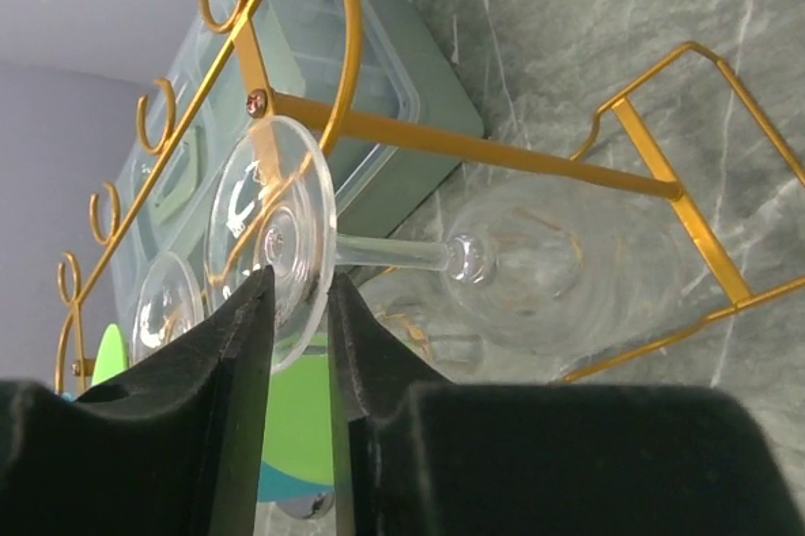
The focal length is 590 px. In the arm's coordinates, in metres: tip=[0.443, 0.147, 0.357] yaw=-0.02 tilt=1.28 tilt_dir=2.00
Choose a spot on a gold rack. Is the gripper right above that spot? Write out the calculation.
Gold rack: at (335, 120)
Going straight down, the gripper lands at: (761, 294)
Offset right in the image ≈ 0.005 m (as if seen from straight overhead; perspective puts the point's pixel left of the landing spot)
Offset up in the image ≈ 0.042 m
Image right, in the arm's axes = (cos(yaw), sin(yaw)) = (cos(-0.02), sin(-0.02)) = (1.000, -0.020)
Image up, in the arm's axes = (-sin(yaw), cos(yaw)) = (0.020, 1.000)
Move = offset right × image right + offset up × image up = 0.005 × (1.000, -0.020) + 0.042 × (0.020, 1.000) = (0.006, 0.042) m
Goal = tip + move = (0.443, 0.147) + (0.006, 0.042) = (0.449, 0.189) m
Length of the move = √(0.006² + 0.042²) = 0.042 m
Lined up (within 0.02 m)? 0.042 ≥ 0.02, so no
